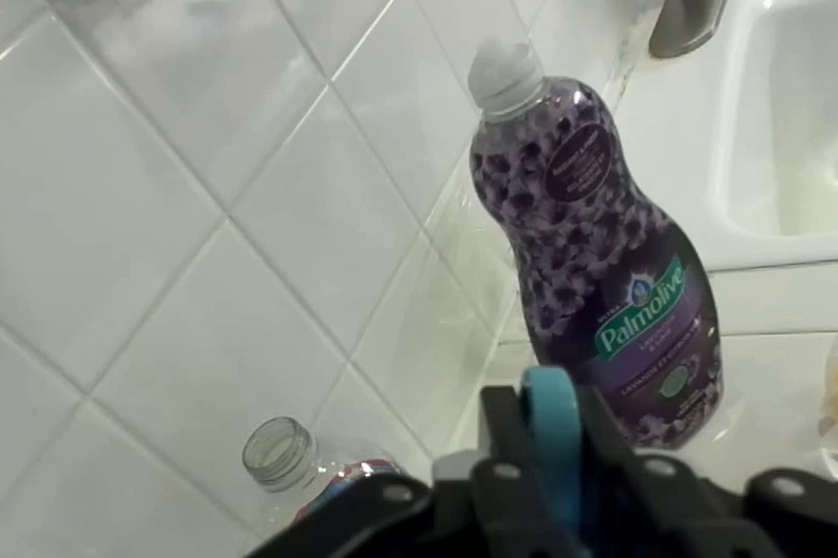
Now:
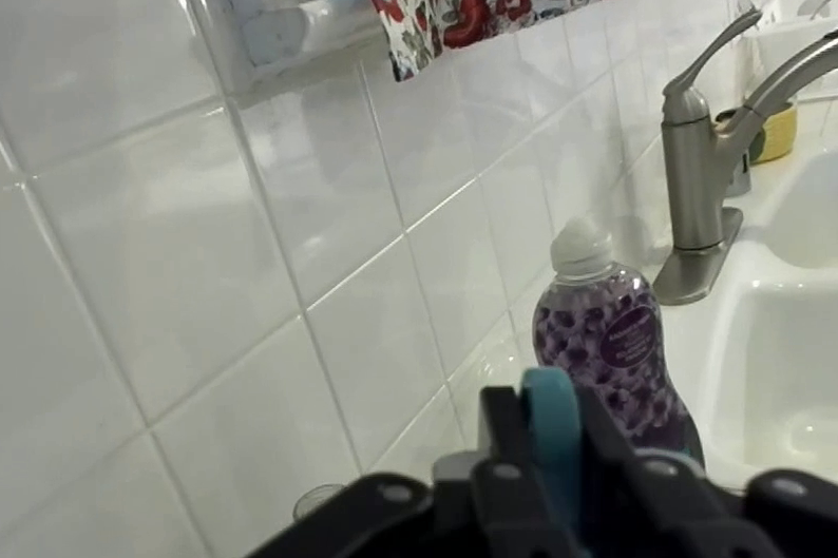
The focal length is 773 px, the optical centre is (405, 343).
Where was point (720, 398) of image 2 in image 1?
[736, 146]
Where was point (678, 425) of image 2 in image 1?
[660, 239]
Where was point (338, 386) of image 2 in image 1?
[295, 278]
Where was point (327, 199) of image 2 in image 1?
[220, 80]
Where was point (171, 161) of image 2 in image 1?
[9, 107]
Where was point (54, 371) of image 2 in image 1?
out of view
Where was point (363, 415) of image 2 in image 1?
[333, 296]
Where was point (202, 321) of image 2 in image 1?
[111, 267]
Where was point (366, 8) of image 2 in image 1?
out of view
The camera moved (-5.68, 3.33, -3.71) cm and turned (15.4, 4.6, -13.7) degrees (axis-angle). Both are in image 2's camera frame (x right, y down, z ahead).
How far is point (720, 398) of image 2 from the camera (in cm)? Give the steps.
In image 1: (736, 146)
Lens distortion: small
Corrected for the turn = (736, 146) rotated by (-15.4, -4.6, 13.7) degrees = (671, 431)
Disparity in x = 671 − 720 = -49 px
Pixels from centre = 671 − 405 = 266 px
Depth = (focal length × move right − pixels from centre × move ahead) ÷ disparity = (773 × (-5.68) − 266 × (-3.71)) ÷ (-49) = (-4390.64 − (-986.86)) ÷ (-49) = -3403.78 ÷ (-49) = 69.5 cm
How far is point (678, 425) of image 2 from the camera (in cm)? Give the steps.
In image 1: (660, 239)
Lens distortion: small
Corrected for the turn = (660, 239) rotated by (-15.4, -4.6, 13.7) degrees = (588, 502)
Disparity in x = 588 − 678 = -90 px
Pixels from centre = 588 − 405 = 183 px
Depth = (focal length × move right − pixels from centre × move ahead) ÷ disparity = (773 × (-5.68) − 183 × (-3.71)) ÷ (-90) = (-4390.64 − (-678.93)) ÷ (-90) = -3711.71 ÷ (-90) = 41.2 cm
